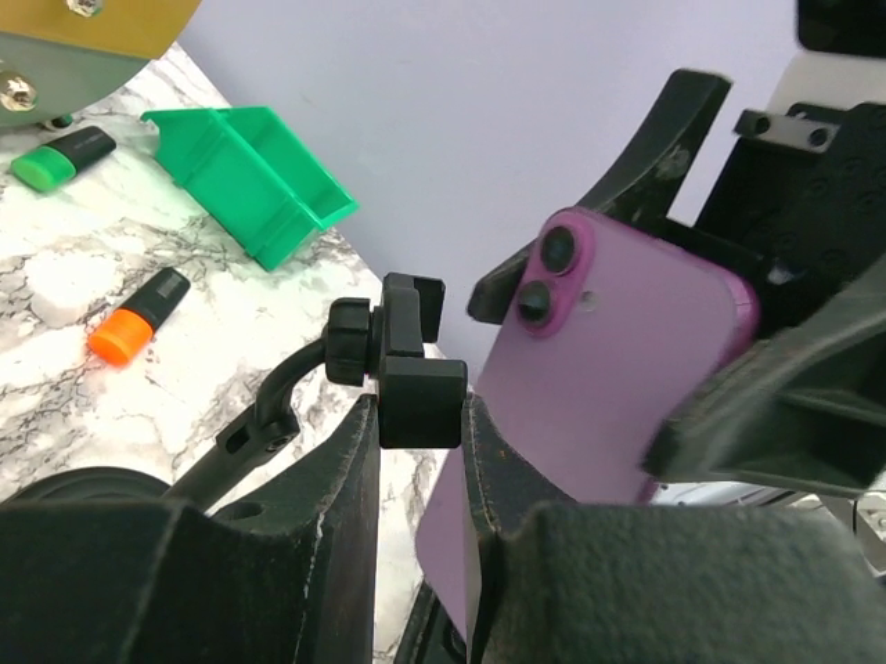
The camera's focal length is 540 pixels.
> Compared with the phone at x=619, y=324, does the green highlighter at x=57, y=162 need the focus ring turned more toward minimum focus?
no
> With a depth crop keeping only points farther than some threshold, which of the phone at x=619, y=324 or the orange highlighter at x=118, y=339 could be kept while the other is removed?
the orange highlighter
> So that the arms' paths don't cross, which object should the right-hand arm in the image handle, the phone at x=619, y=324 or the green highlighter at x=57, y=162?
the phone
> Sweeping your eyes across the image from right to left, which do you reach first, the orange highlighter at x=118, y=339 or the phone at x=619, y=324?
the phone
